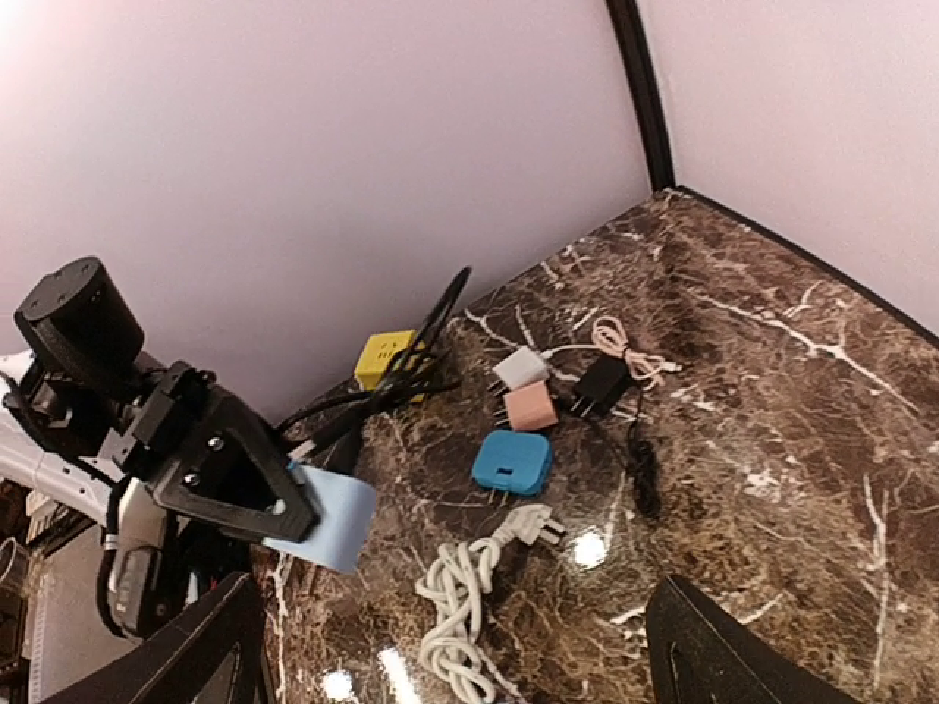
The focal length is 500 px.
Input: Is it untrue that the yellow cube adapter is not left of the plug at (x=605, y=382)?
A. no
B. yes
Output: B
Input: If a text caption were centered exactly between the plug and the yellow cube adapter, on which side of the caption would the yellow cube adapter be: left or right?
A. left
B. right
Output: A
